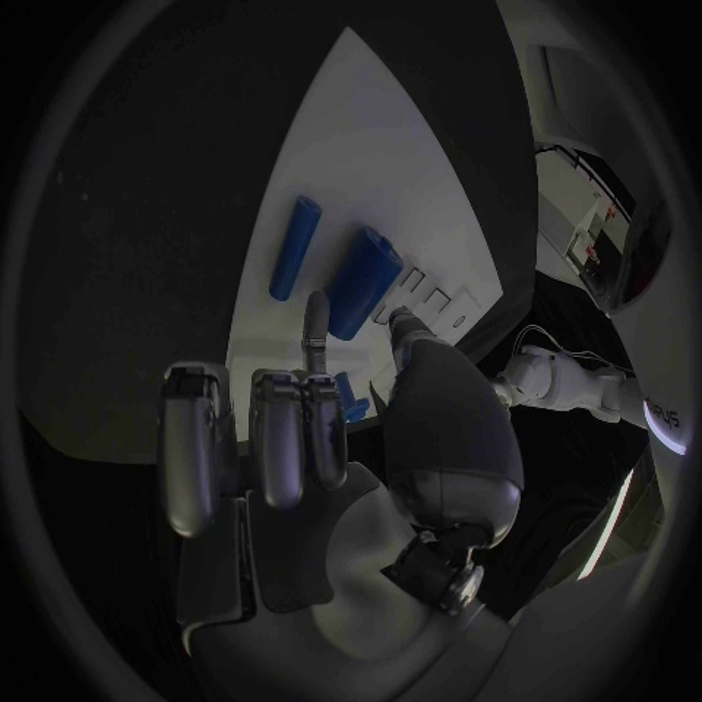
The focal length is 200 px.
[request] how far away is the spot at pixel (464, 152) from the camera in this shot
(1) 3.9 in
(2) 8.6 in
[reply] 1
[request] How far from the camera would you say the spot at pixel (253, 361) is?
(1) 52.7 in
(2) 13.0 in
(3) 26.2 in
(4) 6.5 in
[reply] 4
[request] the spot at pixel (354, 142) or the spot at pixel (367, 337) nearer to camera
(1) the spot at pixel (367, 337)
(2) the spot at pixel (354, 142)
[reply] 2
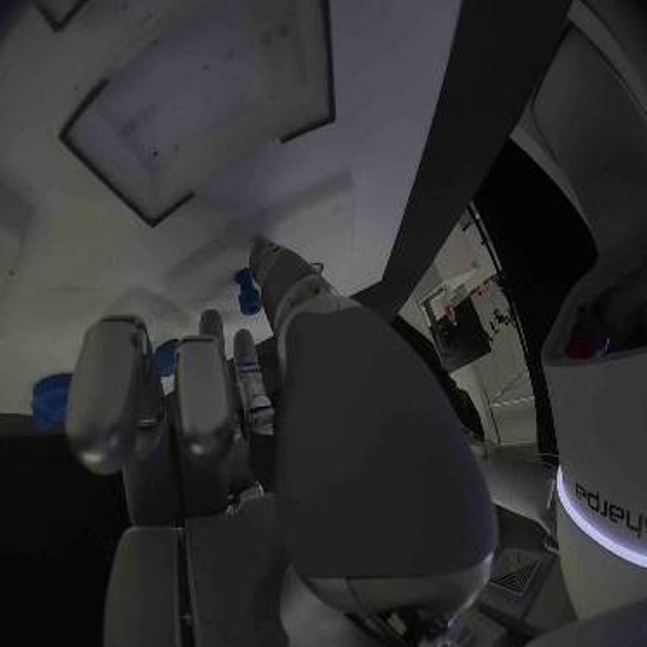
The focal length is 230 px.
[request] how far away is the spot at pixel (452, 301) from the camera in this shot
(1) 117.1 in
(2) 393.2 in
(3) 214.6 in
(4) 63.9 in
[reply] 4
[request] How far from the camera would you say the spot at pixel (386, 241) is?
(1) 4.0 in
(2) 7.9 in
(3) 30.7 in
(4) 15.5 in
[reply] 2
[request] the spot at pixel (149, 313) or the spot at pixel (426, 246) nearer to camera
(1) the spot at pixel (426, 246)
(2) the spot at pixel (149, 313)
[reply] 2
